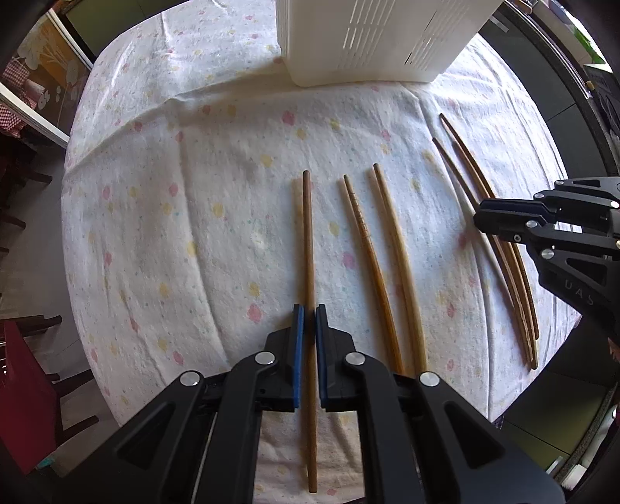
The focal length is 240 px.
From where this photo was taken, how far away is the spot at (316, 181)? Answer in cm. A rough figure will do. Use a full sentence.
The estimated depth of the spot at (316, 181) from the camera is 14 cm.
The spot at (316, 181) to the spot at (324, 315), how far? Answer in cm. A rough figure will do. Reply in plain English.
Straight-line distance, the spot at (316, 181) to the spot at (324, 315): 8 cm.
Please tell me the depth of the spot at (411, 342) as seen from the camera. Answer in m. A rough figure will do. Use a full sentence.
The camera is separated from the spot at (411, 342) by 0.13 m.
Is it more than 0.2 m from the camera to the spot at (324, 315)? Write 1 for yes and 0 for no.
0
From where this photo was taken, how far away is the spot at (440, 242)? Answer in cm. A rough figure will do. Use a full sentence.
The spot at (440, 242) is at a depth of 14 cm.
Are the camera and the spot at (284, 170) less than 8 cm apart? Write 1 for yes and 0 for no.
0
